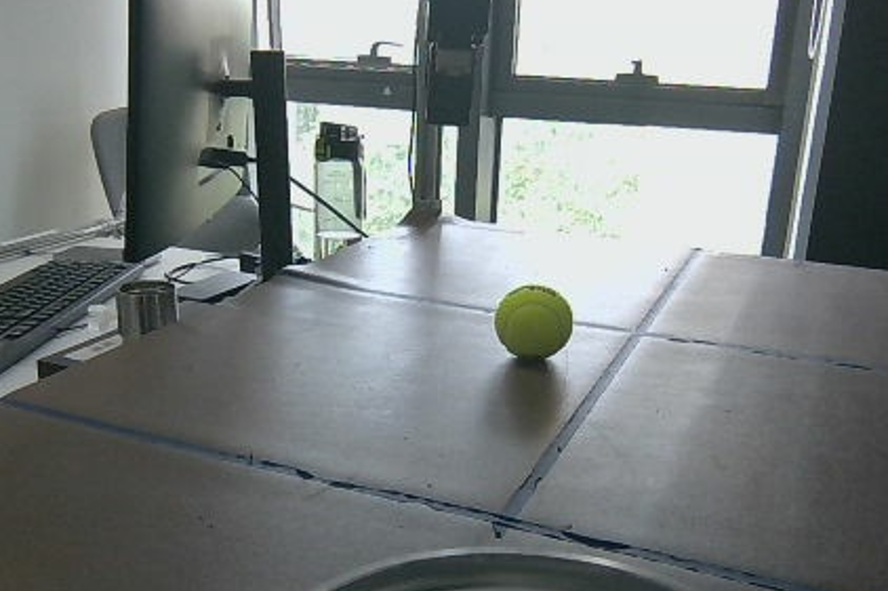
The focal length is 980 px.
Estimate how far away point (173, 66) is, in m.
1.012
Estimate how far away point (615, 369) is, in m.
0.840
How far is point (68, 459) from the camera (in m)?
0.639
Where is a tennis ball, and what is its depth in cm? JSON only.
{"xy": [533, 320], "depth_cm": 81.7}
